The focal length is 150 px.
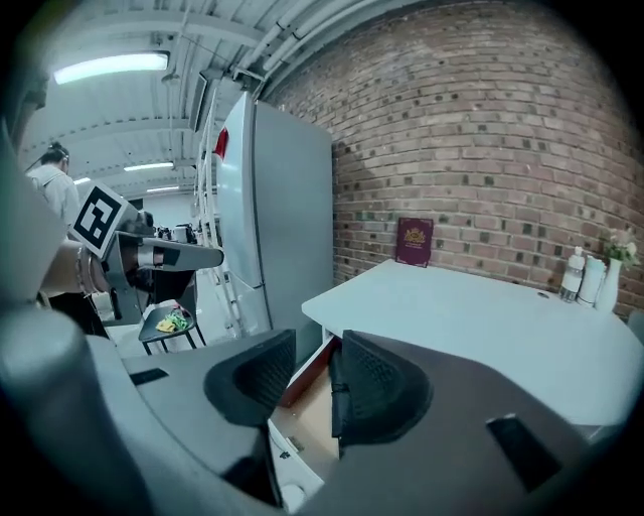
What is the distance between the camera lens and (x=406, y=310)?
35.0 cm

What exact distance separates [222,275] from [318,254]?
0.690 m

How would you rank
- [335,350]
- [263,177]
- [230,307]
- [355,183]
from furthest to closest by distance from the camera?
1. [230,307]
2. [355,183]
3. [263,177]
4. [335,350]

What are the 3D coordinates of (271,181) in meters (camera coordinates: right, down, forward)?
(-0.219, -0.310, 0.589)

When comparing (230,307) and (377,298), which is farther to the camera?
(230,307)

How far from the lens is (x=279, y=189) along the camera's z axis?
2.049 feet

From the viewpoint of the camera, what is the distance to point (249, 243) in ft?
1.885

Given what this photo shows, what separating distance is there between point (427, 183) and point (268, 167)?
0.707 m

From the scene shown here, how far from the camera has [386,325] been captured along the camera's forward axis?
11.98 inches

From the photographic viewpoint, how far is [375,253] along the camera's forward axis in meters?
0.841

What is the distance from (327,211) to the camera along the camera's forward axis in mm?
885

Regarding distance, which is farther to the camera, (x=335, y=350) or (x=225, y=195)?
(x=225, y=195)

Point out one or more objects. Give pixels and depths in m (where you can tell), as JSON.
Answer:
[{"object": "drawer", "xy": [301, 417]}, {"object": "umbrella", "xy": [335, 387], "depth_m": 0.355}]

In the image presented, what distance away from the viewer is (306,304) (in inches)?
15.43

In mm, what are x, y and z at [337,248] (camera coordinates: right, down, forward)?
(101, -46, 1034)

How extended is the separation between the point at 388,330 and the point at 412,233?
51.1 centimetres

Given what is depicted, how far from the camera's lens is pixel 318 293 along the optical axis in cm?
94.2

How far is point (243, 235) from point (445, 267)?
91.1cm
